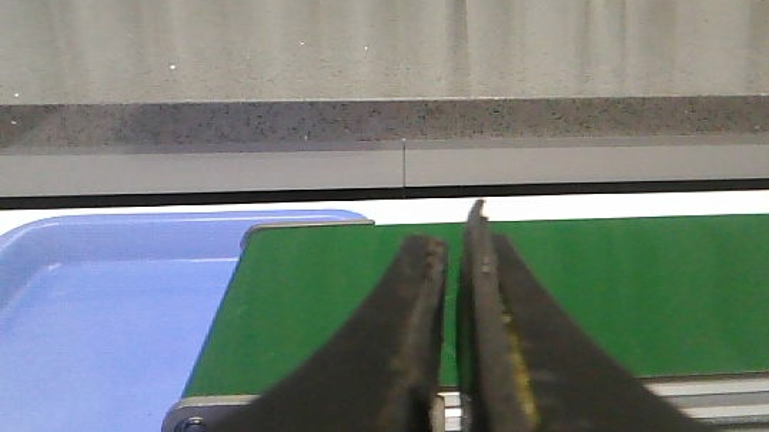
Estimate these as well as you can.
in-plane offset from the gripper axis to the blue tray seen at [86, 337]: 9 inches to the left, 8 inches down
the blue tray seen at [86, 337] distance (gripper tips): 16 inches
